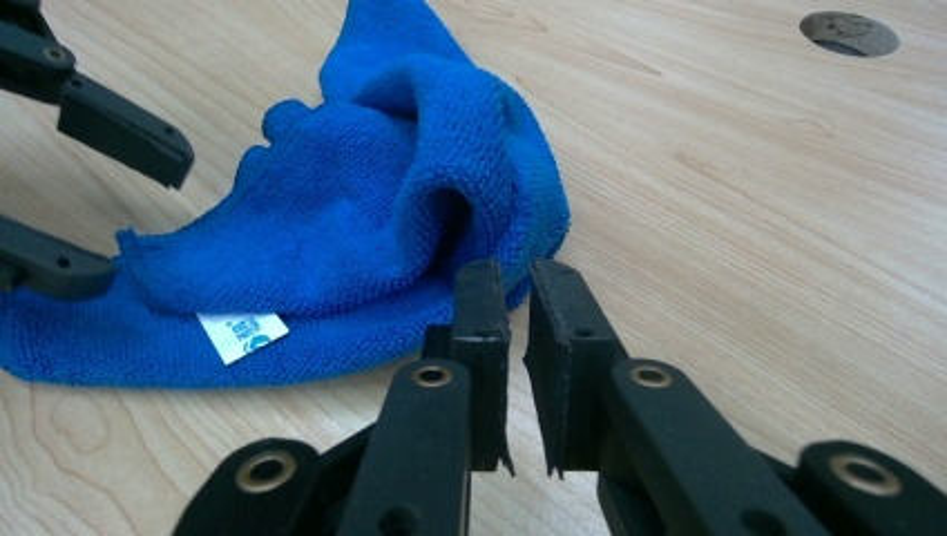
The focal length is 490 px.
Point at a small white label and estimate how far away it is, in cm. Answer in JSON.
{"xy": [242, 333], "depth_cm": 14.7}
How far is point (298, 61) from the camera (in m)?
0.266
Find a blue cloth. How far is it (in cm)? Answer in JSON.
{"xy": [311, 233], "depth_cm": 16.8}
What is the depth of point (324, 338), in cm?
13.7
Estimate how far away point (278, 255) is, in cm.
16.4
